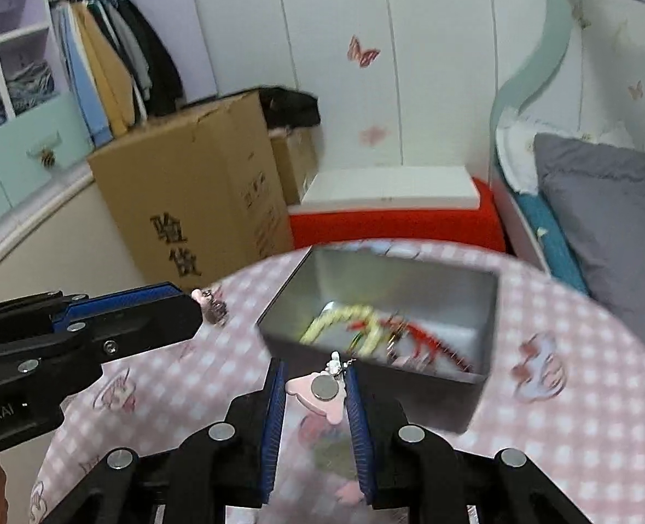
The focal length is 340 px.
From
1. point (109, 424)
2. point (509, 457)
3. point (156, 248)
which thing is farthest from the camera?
point (156, 248)

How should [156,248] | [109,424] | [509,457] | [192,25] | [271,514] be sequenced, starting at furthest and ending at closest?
[192,25], [156,248], [109,424], [271,514], [509,457]

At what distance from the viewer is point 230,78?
4.050 feet

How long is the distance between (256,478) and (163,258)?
1001mm

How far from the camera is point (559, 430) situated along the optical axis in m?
0.17

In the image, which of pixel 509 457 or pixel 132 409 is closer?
pixel 509 457

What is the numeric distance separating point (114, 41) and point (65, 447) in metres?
1.23

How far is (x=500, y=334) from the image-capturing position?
0.24m

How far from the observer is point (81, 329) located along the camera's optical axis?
84 millimetres

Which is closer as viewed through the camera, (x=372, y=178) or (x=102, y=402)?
(x=102, y=402)

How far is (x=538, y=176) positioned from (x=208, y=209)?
1023 millimetres

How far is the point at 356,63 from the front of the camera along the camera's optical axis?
1134 millimetres

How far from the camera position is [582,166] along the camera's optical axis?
0.83 meters

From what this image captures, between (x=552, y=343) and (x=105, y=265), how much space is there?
1.08 meters

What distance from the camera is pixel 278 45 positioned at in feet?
3.71

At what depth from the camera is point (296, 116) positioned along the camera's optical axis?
43.12 inches

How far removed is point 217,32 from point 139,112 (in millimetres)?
484

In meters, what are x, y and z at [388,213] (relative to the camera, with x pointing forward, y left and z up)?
(1.122, -0.223, 0.167)

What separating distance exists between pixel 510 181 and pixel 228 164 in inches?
35.35

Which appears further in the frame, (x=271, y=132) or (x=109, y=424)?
(x=271, y=132)

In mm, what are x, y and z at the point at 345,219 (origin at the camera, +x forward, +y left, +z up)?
(1151, -79, 145)

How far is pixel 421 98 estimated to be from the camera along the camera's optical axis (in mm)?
1170

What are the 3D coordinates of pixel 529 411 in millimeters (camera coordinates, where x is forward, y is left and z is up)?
(186, -146, -100)
